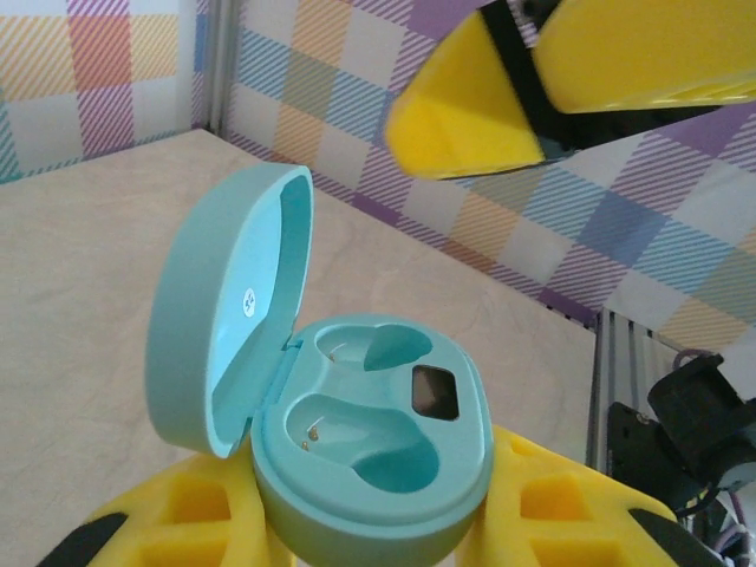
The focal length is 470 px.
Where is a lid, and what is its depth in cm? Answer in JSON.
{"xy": [200, 319], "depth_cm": 5.5}
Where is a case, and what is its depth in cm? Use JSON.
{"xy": [356, 484], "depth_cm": 6.2}
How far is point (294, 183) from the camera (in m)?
0.09
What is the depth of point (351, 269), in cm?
59.8
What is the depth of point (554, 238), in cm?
69.9
